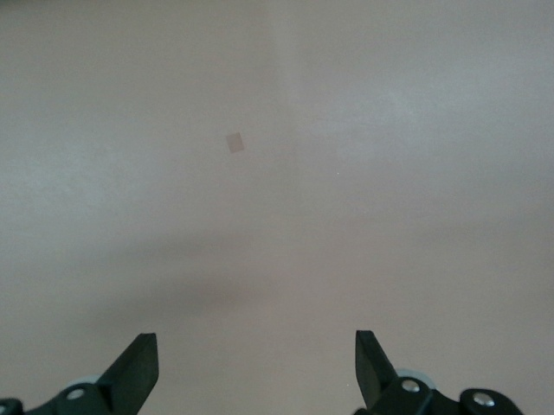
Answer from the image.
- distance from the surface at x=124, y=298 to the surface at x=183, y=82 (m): 0.381
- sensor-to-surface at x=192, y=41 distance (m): 0.530
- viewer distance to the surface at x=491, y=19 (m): 0.525
